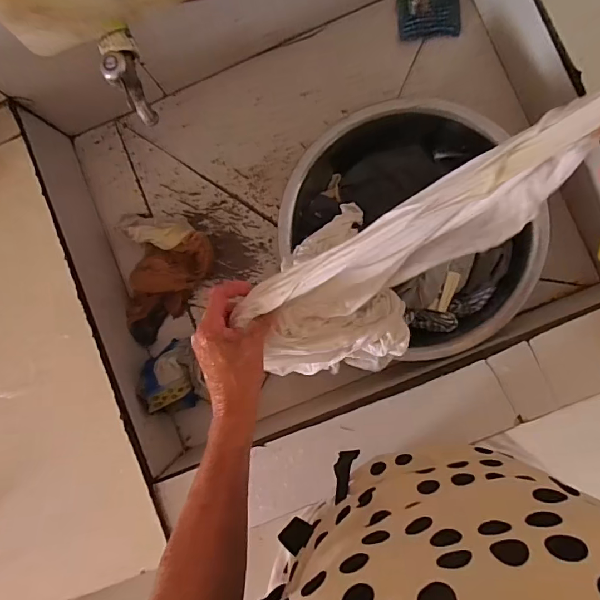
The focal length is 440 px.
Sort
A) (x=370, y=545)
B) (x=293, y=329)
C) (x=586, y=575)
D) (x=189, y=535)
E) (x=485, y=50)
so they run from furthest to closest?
(x=485, y=50) > (x=293, y=329) > (x=189, y=535) > (x=370, y=545) > (x=586, y=575)

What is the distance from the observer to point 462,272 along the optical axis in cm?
58.8

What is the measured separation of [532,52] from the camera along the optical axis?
0.595 meters

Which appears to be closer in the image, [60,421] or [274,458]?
[274,458]

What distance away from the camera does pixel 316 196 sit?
2.207 ft

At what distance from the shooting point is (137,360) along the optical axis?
2.151 ft

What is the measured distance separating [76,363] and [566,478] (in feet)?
3.535

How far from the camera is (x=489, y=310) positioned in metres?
0.606

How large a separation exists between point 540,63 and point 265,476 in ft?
2.142

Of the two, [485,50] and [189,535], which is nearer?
[189,535]

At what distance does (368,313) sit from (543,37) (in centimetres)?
42.1

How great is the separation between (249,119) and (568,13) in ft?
1.476

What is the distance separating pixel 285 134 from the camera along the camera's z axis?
71.1 centimetres

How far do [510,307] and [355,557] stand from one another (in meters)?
0.458

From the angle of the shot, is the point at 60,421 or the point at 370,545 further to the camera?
the point at 60,421

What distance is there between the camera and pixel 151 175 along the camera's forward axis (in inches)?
28.55

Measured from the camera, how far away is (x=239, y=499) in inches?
15.41

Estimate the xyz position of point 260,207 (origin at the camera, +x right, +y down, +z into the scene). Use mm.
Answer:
(-64, -149, 713)

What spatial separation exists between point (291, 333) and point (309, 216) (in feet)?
0.768

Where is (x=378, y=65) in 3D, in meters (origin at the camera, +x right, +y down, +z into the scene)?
(0.124, -0.373, 0.699)

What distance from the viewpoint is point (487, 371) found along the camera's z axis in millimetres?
534

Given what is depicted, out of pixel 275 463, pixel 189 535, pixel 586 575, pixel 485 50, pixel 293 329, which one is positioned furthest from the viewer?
pixel 485 50

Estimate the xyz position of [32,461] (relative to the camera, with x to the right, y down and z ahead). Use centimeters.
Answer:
(-49.5, 29.7, 81.2)
